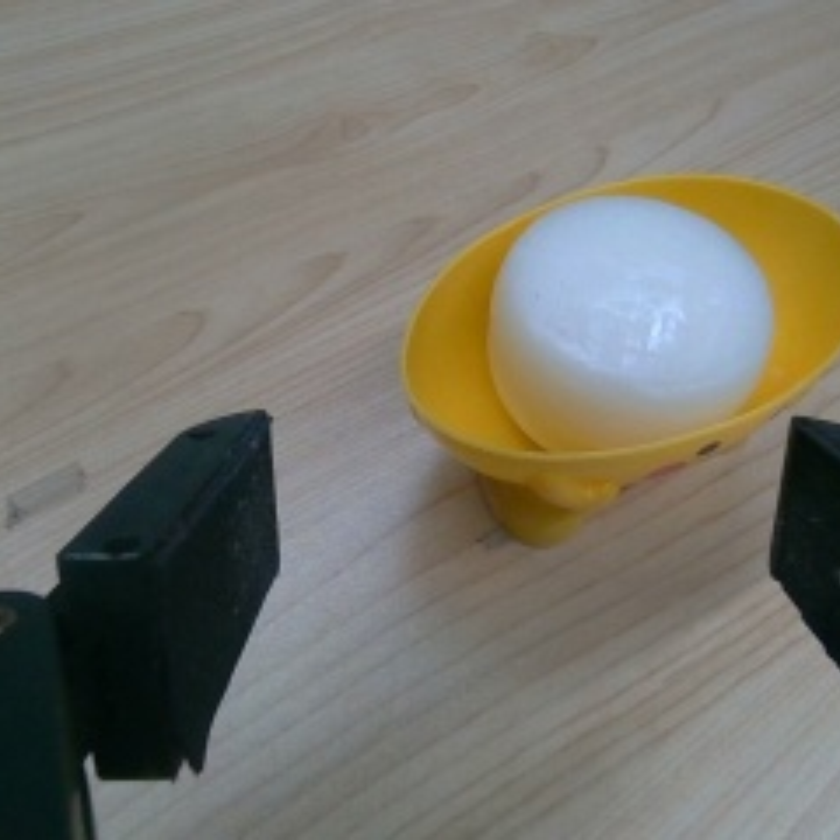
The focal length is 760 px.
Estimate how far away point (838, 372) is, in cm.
24.4
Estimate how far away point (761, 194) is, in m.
0.206
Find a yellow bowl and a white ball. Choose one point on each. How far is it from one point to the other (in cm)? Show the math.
Yellow bowl: at (547, 488), depth: about 16.9 cm
White ball: at (628, 327), depth: about 16.4 cm
Gap in the image plane: about 3.9 cm
Depth gap = 16.9 - 16.4 = 0.5 cm
Straight-line distance = sqrt(gap in the image plane^2 + depth gap^2) = sqrt(3.9^2 + 0.5^2) = 3.9 cm
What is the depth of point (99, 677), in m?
0.068
